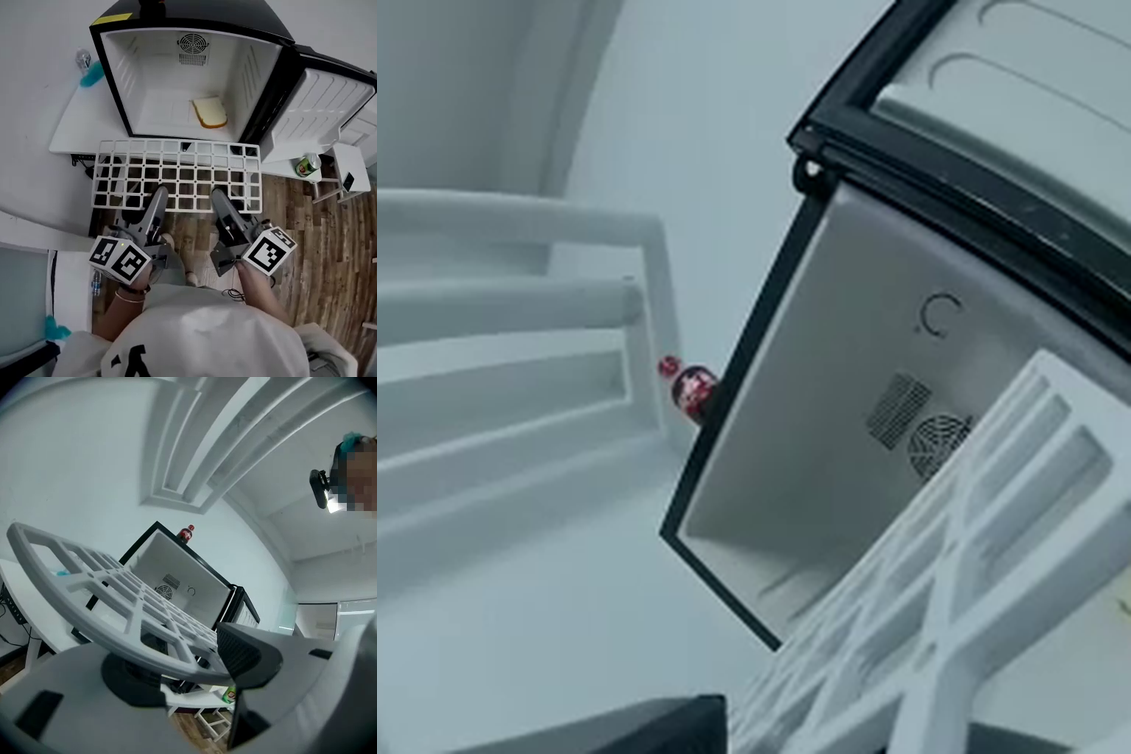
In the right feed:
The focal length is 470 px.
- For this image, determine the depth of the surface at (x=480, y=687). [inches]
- Approximately 24 inches
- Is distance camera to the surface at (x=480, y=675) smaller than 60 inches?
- Yes
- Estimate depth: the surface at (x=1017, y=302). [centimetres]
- Approximately 27 centimetres
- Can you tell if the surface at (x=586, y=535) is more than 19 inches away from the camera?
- Yes
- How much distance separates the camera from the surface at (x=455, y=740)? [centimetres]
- Approximately 53 centimetres
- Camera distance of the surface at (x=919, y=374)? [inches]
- Approximately 20 inches
